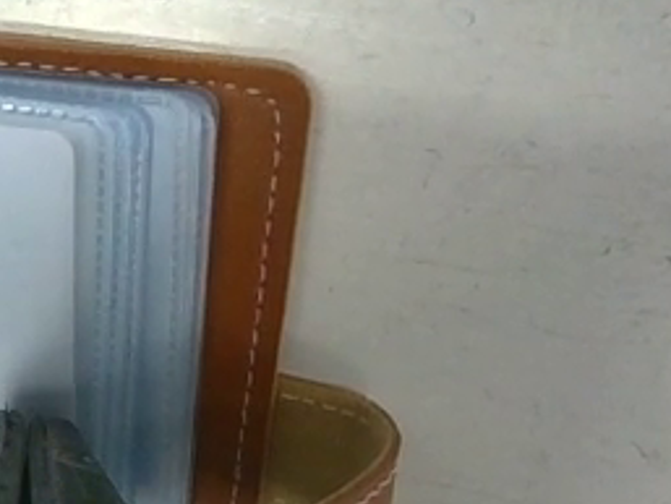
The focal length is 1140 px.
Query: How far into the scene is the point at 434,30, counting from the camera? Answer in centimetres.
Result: roughly 14 cm
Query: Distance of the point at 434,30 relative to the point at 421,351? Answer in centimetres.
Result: roughly 4 cm
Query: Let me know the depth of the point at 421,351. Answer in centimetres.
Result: roughly 15 cm
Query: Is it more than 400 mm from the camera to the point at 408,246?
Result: no
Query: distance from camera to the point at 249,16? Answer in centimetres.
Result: roughly 14 cm
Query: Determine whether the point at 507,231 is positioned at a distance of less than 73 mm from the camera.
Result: no
